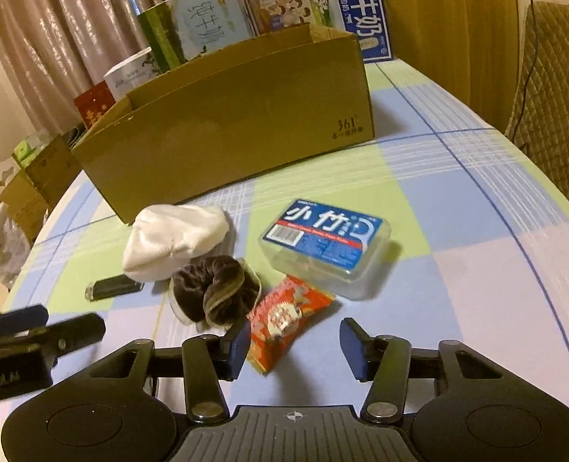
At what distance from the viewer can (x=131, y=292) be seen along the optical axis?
262 mm

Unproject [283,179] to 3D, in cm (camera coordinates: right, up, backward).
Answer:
(-0.1, 5.6, -32.4)

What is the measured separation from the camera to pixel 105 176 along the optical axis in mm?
305

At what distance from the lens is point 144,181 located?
0.321 meters

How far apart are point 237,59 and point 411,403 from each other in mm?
497

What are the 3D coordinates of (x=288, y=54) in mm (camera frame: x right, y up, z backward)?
(2, 171, -252)

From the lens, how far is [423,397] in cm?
11.9

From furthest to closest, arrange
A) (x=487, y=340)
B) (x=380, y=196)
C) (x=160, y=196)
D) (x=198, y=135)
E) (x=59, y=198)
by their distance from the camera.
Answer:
1. (x=59, y=198)
2. (x=160, y=196)
3. (x=198, y=135)
4. (x=380, y=196)
5. (x=487, y=340)

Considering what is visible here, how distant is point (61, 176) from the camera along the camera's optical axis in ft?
3.639

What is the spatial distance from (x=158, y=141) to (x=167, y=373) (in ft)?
0.885

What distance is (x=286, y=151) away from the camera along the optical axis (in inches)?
12.90

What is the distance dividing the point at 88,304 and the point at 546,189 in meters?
0.494

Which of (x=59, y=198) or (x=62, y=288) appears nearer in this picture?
(x=62, y=288)

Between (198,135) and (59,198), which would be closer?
(198,135)

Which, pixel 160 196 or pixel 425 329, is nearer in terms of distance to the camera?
pixel 425 329

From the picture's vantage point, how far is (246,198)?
32.0 centimetres

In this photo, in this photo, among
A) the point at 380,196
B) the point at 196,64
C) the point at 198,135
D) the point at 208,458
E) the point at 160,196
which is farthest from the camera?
the point at 196,64

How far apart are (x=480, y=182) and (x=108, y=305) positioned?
15.25 inches

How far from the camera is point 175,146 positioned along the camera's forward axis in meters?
0.299

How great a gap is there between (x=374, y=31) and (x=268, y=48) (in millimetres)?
268

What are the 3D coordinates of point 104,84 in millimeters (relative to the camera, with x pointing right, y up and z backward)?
(-426, 353, -549)

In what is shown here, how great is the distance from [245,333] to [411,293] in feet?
0.396

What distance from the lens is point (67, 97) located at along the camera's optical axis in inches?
52.66
